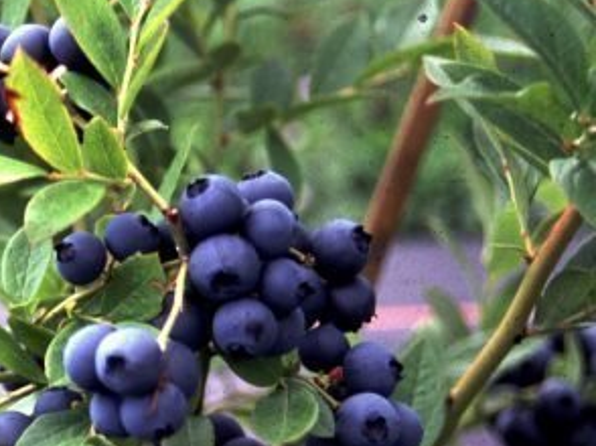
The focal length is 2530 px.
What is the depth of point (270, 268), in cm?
55.8
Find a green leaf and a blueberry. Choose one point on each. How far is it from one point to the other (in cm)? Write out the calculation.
Green leaf: at (88, 15), depth: about 58.1 cm
Blueberry: at (224, 268), depth: about 55.1 cm
Offset in the image plane: about 6.5 cm
Depth offset = 58.1 - 55.1 = 3.0 cm
Distance = sqrt(offset in the image plane^2 + depth offset^2) = sqrt(6.5^2 + 3.0^2) = 7.2 cm
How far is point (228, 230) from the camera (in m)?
0.560
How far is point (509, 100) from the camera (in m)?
0.592
